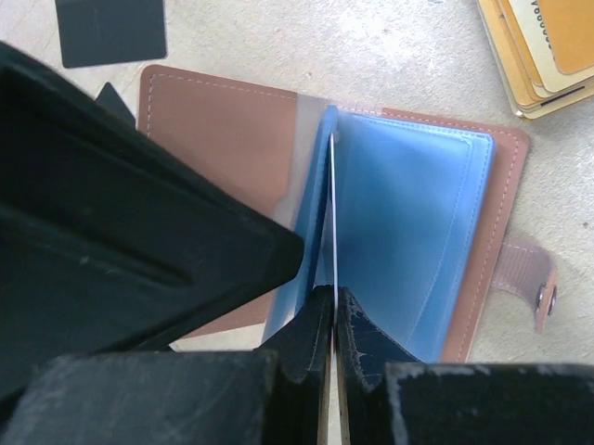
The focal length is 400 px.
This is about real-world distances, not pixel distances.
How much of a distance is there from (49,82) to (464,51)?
0.137 meters

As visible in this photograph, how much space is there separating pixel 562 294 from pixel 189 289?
0.136 meters

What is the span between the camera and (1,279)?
80mm

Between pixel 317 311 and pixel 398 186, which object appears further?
pixel 398 186

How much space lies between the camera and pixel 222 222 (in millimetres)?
104

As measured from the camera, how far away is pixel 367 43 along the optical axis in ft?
0.549

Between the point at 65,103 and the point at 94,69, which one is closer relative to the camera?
the point at 65,103

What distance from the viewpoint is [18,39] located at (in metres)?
0.281

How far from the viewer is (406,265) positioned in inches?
6.40

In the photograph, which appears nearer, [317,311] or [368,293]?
[317,311]

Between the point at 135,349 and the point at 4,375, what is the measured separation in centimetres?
2.2

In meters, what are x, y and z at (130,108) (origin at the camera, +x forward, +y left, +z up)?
(0.241, 0.094, 0.065)

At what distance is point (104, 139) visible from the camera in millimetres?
86

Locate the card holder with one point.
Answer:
(216, 112)

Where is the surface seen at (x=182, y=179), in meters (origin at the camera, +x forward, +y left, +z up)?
(0.096, 0.026, 0.010)

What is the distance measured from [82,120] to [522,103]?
4.70 inches

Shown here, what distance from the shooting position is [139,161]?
91 millimetres

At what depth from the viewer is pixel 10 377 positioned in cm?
7.9
